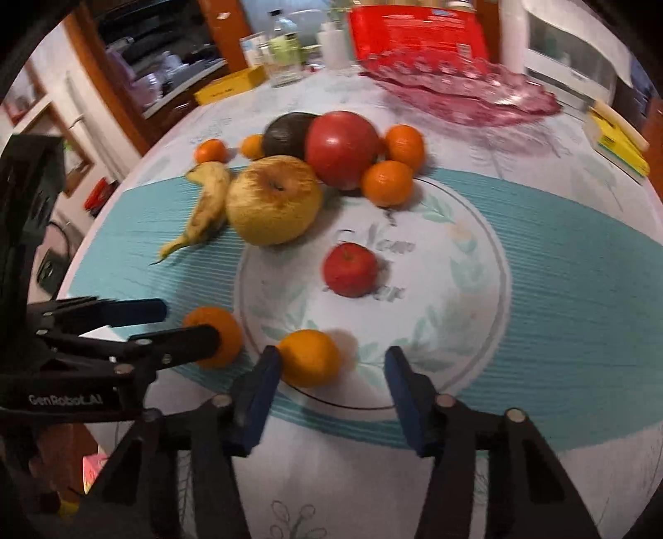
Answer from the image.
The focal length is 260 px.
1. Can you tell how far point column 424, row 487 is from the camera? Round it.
Approximately 10cm.
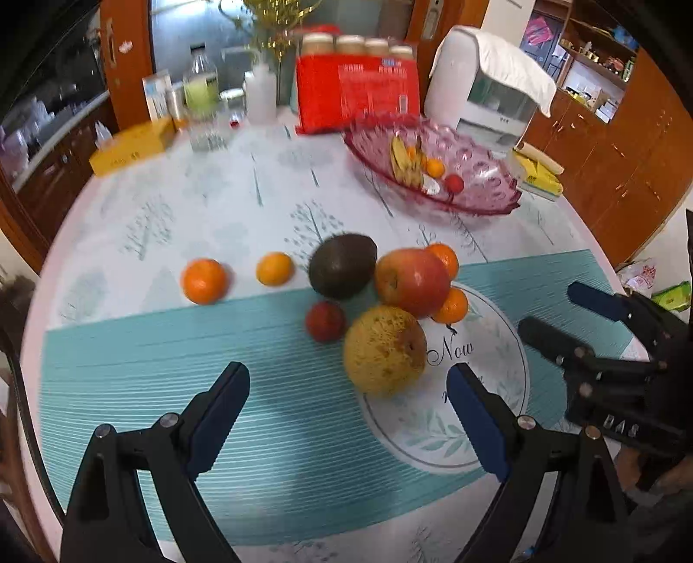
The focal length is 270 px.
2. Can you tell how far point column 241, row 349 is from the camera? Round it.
Approximately 22cm.
